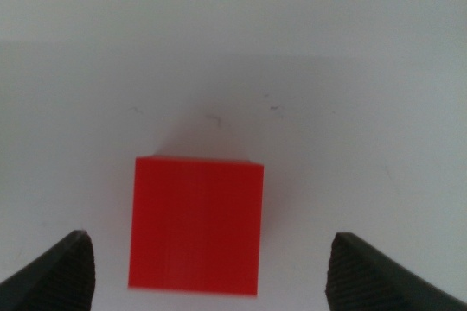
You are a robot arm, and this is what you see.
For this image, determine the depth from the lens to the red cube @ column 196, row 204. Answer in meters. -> 0.15 meters
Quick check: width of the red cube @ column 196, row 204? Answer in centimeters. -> 5 centimeters
